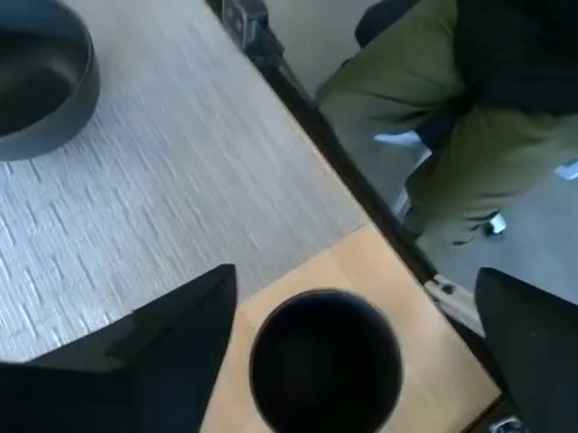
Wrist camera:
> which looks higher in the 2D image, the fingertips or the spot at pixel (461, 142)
the spot at pixel (461, 142)
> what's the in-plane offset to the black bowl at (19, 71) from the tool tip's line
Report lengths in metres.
left: 0.294 meters / up: 0.063 meters
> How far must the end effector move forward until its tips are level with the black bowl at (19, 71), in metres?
0.280 meters
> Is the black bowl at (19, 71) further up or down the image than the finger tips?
up
